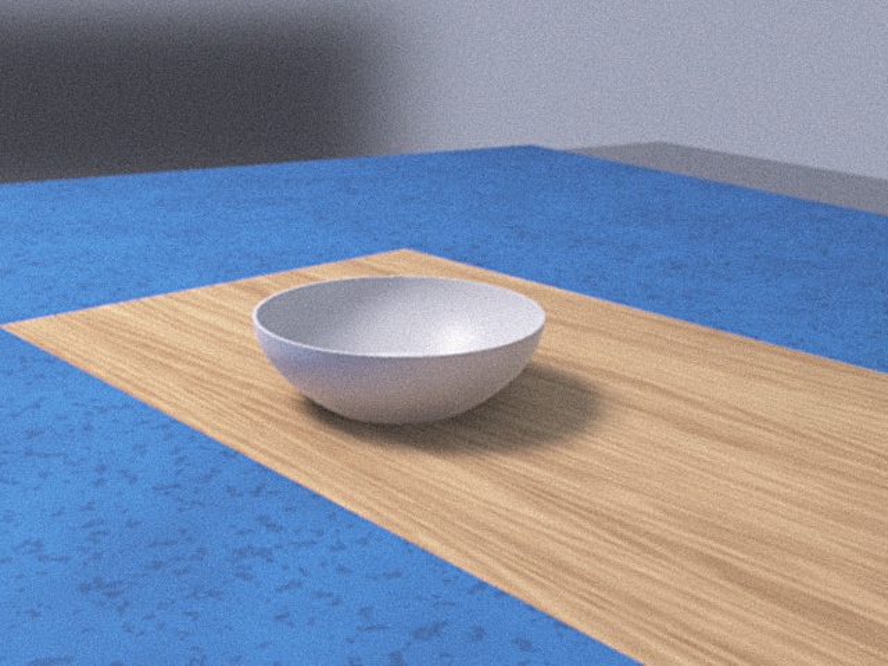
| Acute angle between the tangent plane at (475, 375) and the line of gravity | 22° |
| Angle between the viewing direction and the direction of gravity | 73° |
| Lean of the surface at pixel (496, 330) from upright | 34° |
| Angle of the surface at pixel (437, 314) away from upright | 32° |
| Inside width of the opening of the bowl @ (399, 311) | 10.8 cm |
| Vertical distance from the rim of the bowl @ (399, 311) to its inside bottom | 2.8 cm |
